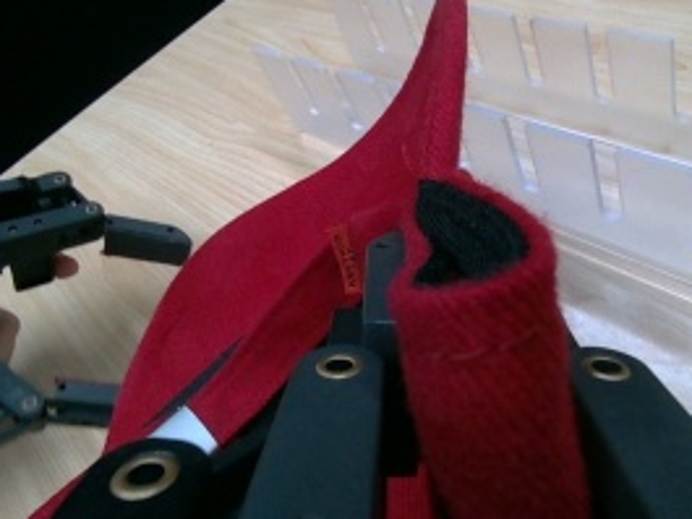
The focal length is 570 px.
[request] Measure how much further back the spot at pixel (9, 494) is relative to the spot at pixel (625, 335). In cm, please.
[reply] about 7.2 cm
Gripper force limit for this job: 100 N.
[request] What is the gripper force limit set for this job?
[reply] 100 N
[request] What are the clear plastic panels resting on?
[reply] A light wooden table
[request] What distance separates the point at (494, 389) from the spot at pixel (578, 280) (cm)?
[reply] about 20.3 cm
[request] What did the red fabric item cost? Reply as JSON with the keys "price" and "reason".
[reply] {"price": null, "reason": "The photo does not show what it cost."}
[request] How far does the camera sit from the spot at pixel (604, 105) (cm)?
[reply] about 27.5 cm
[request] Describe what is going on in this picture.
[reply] A red fabric item, with a small tag and a black lining showing at one opening, is held among black gripper parts over a light wooden table. Clear plastic panels with slots stand behind it, and another black jointed gripper is at the left.
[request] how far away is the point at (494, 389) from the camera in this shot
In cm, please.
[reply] about 6.1 cm
